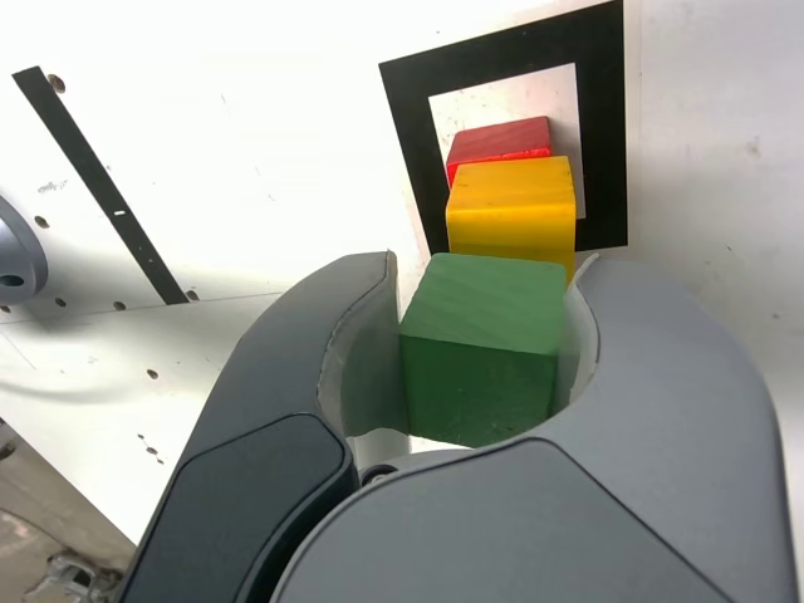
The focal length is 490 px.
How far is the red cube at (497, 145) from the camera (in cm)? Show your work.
Real size ≈ 4.2 cm
Edges: (448, 160), (549, 130)
Apparent size = sqrt((549 - 448)^2 + (160 - 130)^2) = 105 px
Depth = focal length * real size / apparent size = 490 * 4.2 / 105 = 19.6 cm
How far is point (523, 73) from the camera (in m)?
0.20
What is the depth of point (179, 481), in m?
0.07
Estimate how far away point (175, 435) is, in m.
0.43
